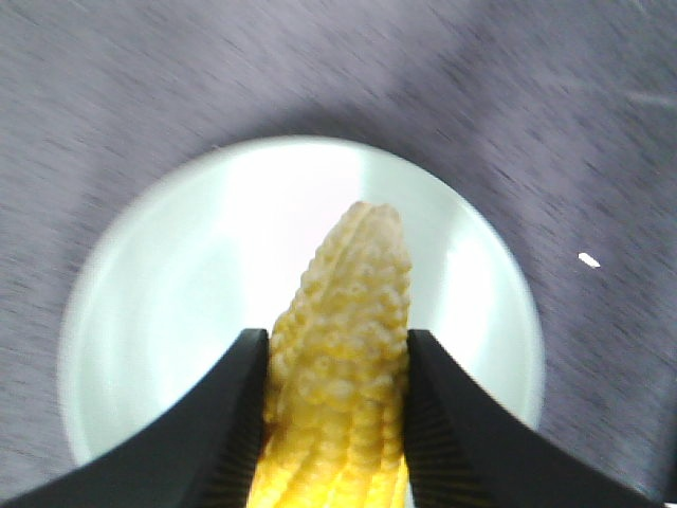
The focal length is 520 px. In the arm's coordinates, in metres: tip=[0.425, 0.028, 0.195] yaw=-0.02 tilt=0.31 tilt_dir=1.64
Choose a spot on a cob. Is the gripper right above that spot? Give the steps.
Cob: at (332, 454)
Going straight down, the gripper lands at: (338, 368)
Offset right in the picture ≈ -0.001 m
Offset up in the picture ≈ -0.011 m
Picture right, in the arm's axes = (cos(yaw), sin(yaw)) = (cos(-0.02), sin(-0.02)) = (1.000, -0.020)
Picture up, in the arm's axes = (-sin(yaw), cos(yaw)) = (0.020, 1.000)
Move = offset right × picture right + offset up × picture up = -0.001 × (1.000, -0.020) + (-0.011) × (0.020, 1.000) = (-0.001, -0.011) m
Target = tip + move = (0.425, 0.028) + (-0.001, -0.011) = (0.424, 0.017) m
Length of the move = √((-0.001)² + (-0.011)²) = 0.011 m
Lined up (within 0.02 m)? 0.011 < 0.02, so yes
